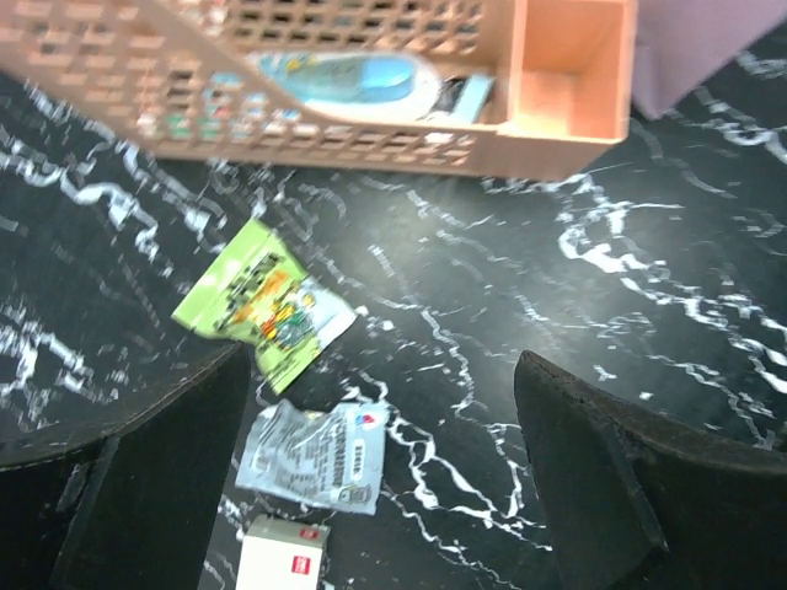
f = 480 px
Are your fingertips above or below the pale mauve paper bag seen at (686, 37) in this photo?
below
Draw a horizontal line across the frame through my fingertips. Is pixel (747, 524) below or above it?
below
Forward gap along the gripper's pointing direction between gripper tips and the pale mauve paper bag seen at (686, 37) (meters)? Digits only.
0.221
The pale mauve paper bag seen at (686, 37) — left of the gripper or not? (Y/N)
N
